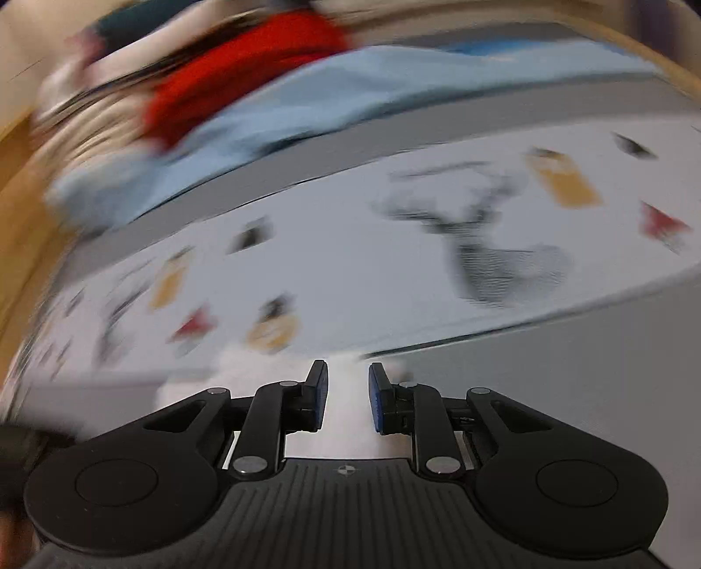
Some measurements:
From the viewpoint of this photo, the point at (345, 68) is 0.540 m away.
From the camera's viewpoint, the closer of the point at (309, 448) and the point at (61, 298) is the point at (309, 448).
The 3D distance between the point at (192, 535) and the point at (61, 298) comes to 1.081 m.
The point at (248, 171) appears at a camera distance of 0.634 m.
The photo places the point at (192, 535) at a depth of 0.037 m.
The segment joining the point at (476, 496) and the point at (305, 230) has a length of 0.421 m.
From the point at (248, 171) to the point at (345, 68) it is 0.291 m.
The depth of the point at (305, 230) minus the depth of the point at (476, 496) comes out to 0.395 m.
